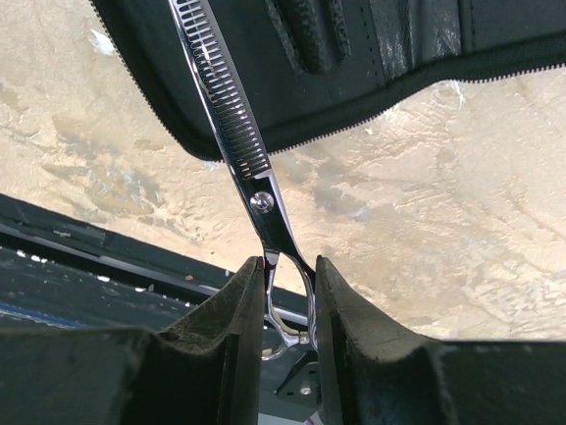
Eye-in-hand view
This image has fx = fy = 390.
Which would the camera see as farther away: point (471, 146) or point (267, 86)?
Point (471, 146).

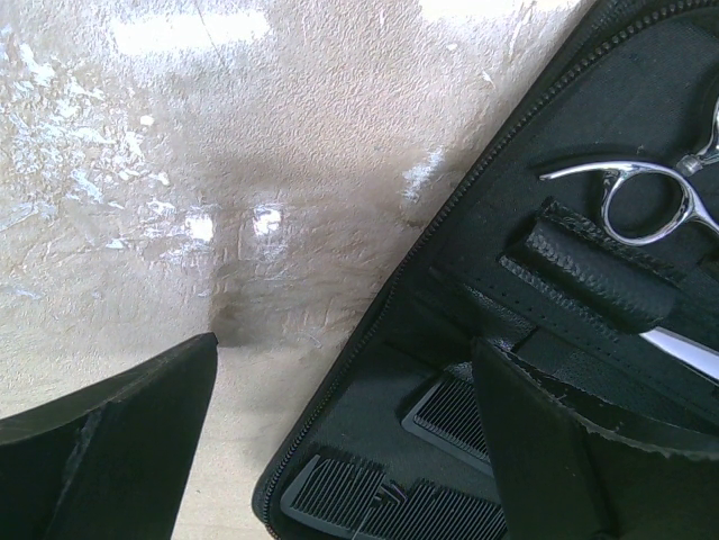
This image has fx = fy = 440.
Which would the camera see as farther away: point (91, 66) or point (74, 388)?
Point (74, 388).

